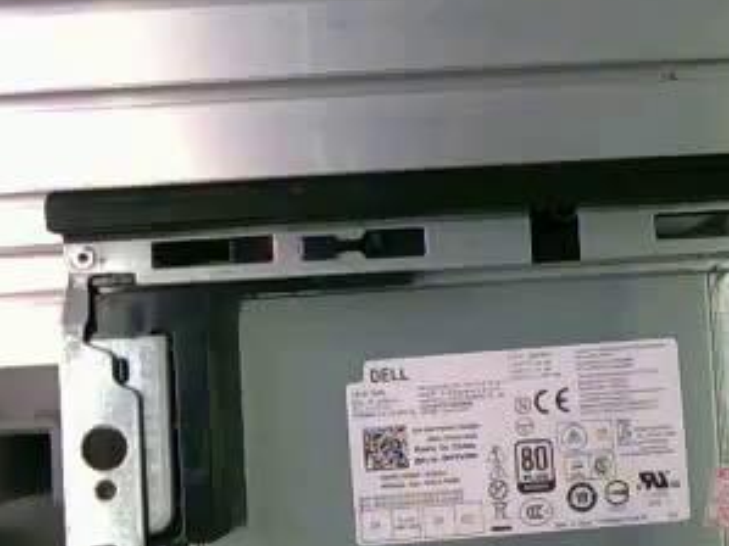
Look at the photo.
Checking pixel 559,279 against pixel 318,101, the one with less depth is pixel 559,279.
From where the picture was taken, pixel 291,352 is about 22.4 cm away.
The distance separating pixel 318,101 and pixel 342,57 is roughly 2.0 cm.
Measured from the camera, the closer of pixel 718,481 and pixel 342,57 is pixel 718,481.
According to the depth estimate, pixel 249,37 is 39.8 cm from the camera.
